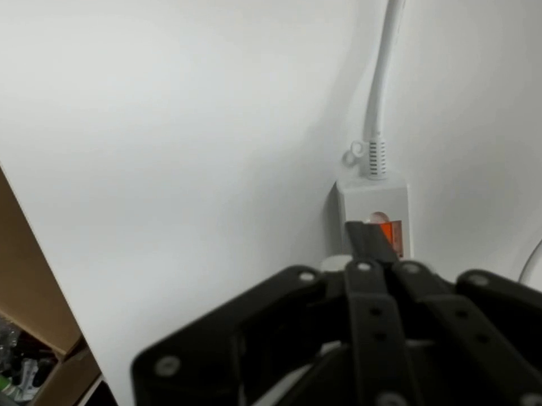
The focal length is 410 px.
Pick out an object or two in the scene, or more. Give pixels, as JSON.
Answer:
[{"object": "switch", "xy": [390, 233]}]

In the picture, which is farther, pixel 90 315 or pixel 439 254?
pixel 90 315

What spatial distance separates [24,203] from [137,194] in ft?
0.311

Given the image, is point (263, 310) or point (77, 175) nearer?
point (263, 310)

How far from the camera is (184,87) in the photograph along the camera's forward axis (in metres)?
0.309

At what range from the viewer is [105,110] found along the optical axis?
0.319m

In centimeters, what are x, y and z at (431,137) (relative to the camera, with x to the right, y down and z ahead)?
(11.9, -4.9, 30.4)

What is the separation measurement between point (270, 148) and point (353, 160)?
6.4 cm

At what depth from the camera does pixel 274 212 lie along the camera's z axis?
1.082ft

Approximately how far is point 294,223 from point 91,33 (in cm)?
20.4

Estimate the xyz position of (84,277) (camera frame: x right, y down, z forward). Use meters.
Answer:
(-0.159, 0.064, 0.361)

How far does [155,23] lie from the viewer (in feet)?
0.982

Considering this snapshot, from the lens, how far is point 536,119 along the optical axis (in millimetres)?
295

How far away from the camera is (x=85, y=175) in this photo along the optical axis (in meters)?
0.335

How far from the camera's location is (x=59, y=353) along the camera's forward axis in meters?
0.676

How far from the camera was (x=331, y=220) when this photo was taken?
12.91 inches

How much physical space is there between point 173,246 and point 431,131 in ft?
0.731

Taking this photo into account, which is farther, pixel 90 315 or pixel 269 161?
pixel 90 315
